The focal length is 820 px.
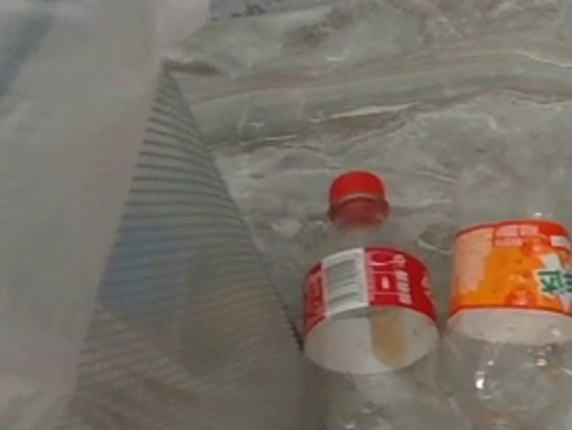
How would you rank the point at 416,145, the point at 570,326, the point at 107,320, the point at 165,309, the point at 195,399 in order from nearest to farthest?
the point at 107,320
the point at 165,309
the point at 195,399
the point at 570,326
the point at 416,145

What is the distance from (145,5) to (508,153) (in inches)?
11.59

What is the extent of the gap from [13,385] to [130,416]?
0.09m

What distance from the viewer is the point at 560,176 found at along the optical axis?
42.9 centimetres

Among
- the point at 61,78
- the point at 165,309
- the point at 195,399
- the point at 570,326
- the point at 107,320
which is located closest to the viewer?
the point at 61,78

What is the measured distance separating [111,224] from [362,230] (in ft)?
0.78

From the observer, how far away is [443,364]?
0.37 meters

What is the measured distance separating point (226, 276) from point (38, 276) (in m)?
0.13

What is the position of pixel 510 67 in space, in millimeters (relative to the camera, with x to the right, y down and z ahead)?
(140, -92, 493)

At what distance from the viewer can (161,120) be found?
0.796ft

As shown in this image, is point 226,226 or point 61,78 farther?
point 226,226

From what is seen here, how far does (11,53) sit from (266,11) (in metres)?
0.46

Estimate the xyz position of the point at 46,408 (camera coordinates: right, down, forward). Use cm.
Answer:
(-5.0, 4.1, 18.5)

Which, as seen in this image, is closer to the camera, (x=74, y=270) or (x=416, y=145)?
(x=74, y=270)

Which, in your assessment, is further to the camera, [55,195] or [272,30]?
[272,30]

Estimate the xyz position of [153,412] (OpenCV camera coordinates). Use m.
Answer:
(-0.041, 0.061, 0.269)

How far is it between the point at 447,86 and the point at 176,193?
0.29 m

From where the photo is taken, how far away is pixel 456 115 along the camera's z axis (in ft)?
1.59

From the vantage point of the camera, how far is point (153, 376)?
263 millimetres

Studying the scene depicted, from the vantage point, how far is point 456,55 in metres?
0.51

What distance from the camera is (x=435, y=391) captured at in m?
0.39

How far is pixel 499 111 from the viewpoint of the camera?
47.5 centimetres

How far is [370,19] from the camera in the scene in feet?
1.84
